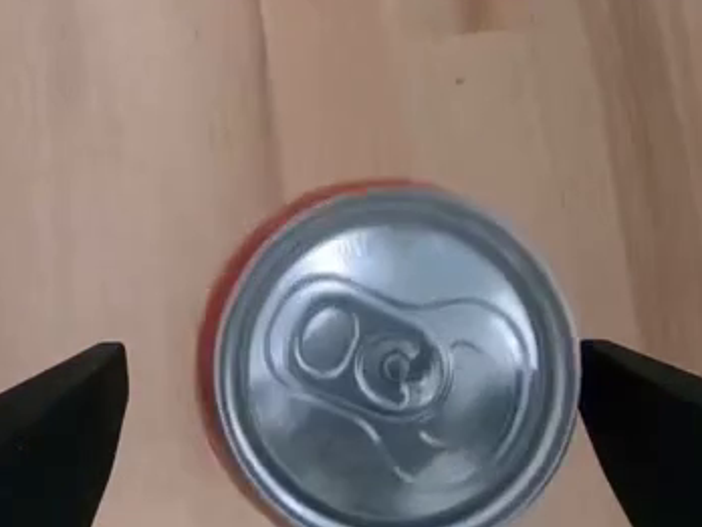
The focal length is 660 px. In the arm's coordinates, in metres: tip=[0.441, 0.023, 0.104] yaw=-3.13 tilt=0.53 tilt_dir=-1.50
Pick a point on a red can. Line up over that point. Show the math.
Red can: pixel (394, 370)
Where the gripper would land: (360, 363)
Offset right in the image: about 0.005 m
Offset up in the image: about -0.001 m
Image right, in the arm's axes = (cos(yaw), sin(yaw)) = (cos(-3.13), sin(-3.13)) = (-1.000, -0.012)
Image up, in the arm's axes = (-sin(yaw), cos(yaw)) = (0.012, -1.000)
Move = offset right * image right + offset up * image up = 0.005 * (-1.000, -0.012) + (-0.001) * (0.012, -1.000) = (-0.005, 0.001) m
New position = tip + move = (0.441, 0.023) + (-0.005, 0.001) = (0.436, 0.024) m
Length of the move = sqrt((-0.005)^2 + 0.001^2) = 0.005 m
Lined up to begin with (within 0.02 m)? 0.005 < 0.02, so yes
